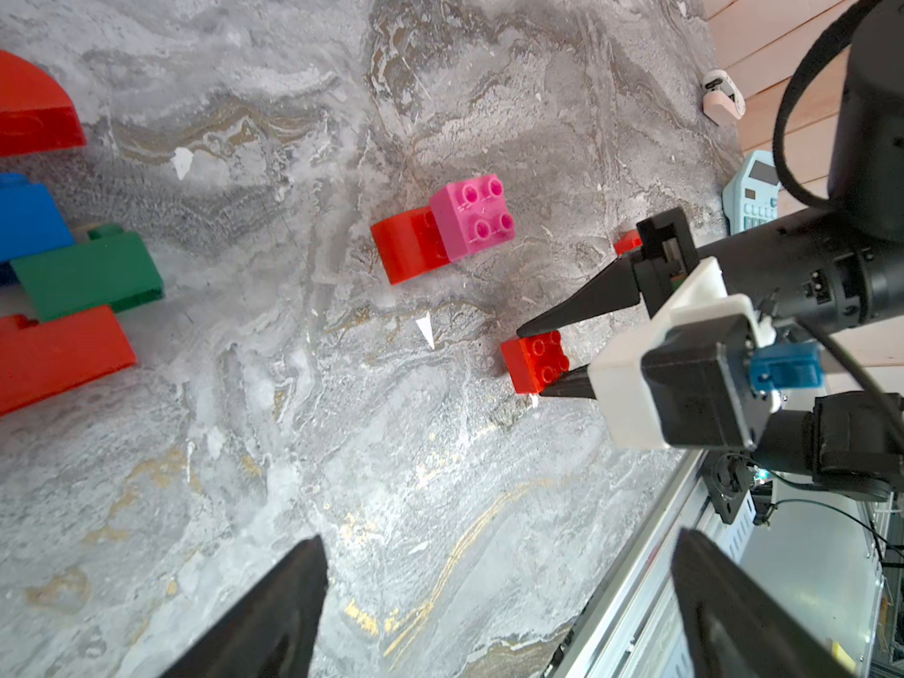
**Question:** How far laterally do the gripper fingers have to travel to be aligned with the blue brick at pixel column 24, row 216?
**Answer:** I'd say 0.143 metres left.

**Question:** Determine the left-right offset of the dark green brick at pixel column 98, row 272 from the fingertips.
**Answer:** Estimate: 0.129 metres left.

**Question:** The pink brick at pixel column 477, row 223 - up or down from the tool axis in the wrist image?
**Answer:** Up, as the camera sees it.

**Question:** In image terms, is the pink brick at pixel column 477, row 223 left of the end effector?
**Answer:** Yep

**Question:** How far forward of the tool tip is the blue brick at pixel column 24, row 216, along the tool axis?
**Answer:** The blue brick at pixel column 24, row 216: 0.062 metres.

**Question:** How far ahead of your fingertips is the dark green brick at pixel column 98, row 272, counting only the way the gripper faces?
**Answer:** About 0.063 metres.

